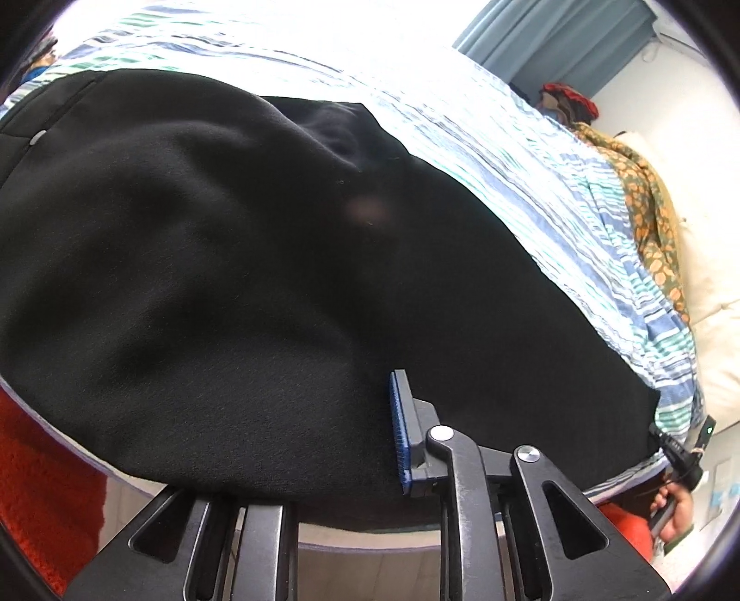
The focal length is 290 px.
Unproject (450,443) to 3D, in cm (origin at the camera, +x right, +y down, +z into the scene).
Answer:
(2.5, 4.0, 7.5)

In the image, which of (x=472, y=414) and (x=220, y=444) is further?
(x=472, y=414)

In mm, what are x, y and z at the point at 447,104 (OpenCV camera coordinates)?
(139, -347, 385)

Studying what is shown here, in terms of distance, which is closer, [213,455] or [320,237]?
[213,455]

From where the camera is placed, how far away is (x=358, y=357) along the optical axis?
4.76 inches

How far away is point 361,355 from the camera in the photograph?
0.123 m

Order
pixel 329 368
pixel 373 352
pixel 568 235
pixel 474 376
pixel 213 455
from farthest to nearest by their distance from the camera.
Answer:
pixel 568 235 → pixel 474 376 → pixel 373 352 → pixel 329 368 → pixel 213 455

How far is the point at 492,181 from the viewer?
0.306 m

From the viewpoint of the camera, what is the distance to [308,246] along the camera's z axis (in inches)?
4.93

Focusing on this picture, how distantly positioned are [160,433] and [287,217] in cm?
10.1

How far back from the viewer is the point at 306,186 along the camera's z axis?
0.417 ft

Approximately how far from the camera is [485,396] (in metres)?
0.150

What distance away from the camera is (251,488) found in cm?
6.1

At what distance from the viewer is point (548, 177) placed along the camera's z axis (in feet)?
1.780

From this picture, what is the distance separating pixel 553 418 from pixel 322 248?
0.197 m

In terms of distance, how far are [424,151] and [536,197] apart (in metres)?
0.262

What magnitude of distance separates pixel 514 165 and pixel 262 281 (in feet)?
1.568
